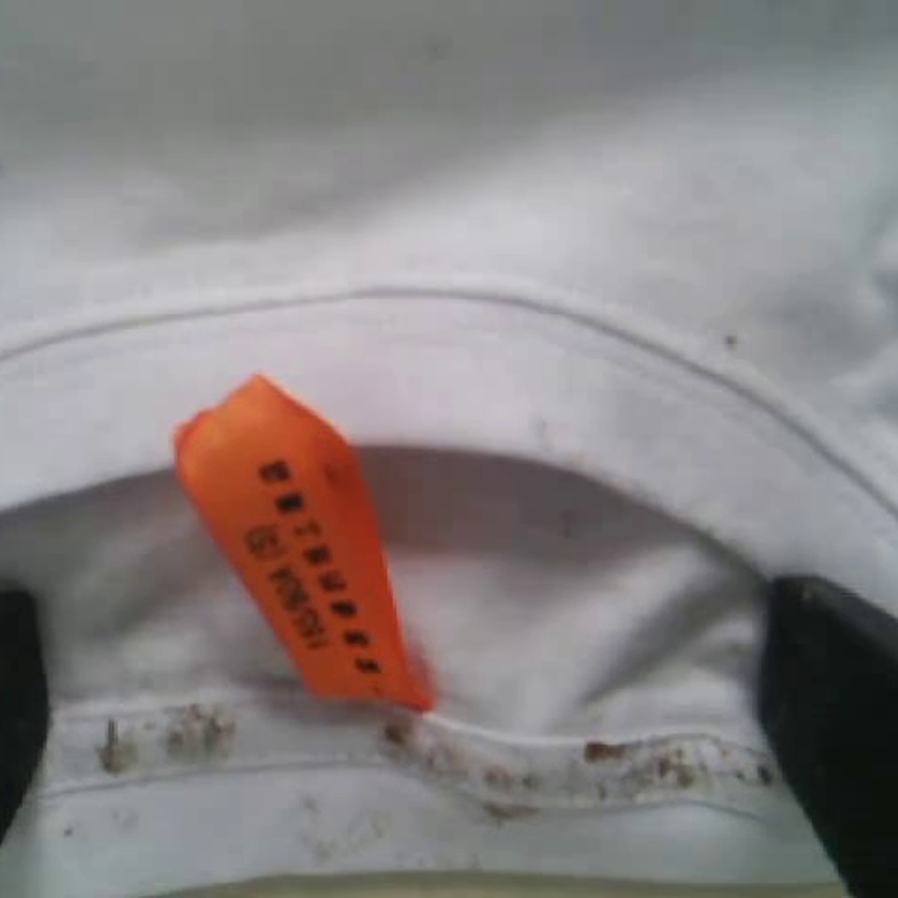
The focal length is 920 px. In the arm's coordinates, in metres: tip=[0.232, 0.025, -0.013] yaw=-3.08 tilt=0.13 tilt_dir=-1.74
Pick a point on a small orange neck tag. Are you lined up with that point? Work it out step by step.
Small orange neck tag: at (304, 552)
Where the gripper would land: (402, 652)
Offset right in the picture ≈ -0.012 m
Offset up in the picture ≈ 0.017 m
Picture right, in the arm's axes = (cos(yaw), sin(yaw)) = (cos(-3.08), sin(-3.08)) = (-0.998, -0.062)
Picture up, in the arm's axes = (-sin(yaw), cos(yaw)) = (0.062, -0.998)
Move = offset right * picture right + offset up * picture up = -0.012 * (-0.998, -0.062) + 0.017 * (0.062, -0.998) = (0.013, -0.016) m
New position = tip + move = (0.232, 0.025) + (0.013, -0.016) = (0.245, 0.009) m
Length of the move = sqrt(0.013^2 + (-0.016)^2) = 0.021 m
Lined up (within 0.02 m)? 0.021 >= 0.02, so no
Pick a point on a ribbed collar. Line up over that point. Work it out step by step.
Ribbed collar: at (412, 356)
Where the gripper would land: (402, 652)
Offset right in the picture ≈ 0.000 m
Offset up in the picture ≈ 0.040 m
Picture right, in the arm's axes = (cos(yaw), sin(yaw)) = (cos(-3.08), sin(-3.08)) = (-0.998, -0.062)
Picture up, in the arm's axes = (-sin(yaw), cos(yaw)) = (0.062, -0.998)
Move = offset right * picture right + offset up * picture up = 0.000 * (-0.998, -0.062) + 0.040 * (0.062, -0.998) = (0.002, -0.040) m
New position = tip + move = (0.232, 0.025) + (0.002, -0.040) = (0.234, -0.015) m
Length of the move = sqrt(0.002^2 + (-0.040)^2) = 0.040 m
Lined up to begin with (within 0.02 m)? 0.040 >= 0.02, so no
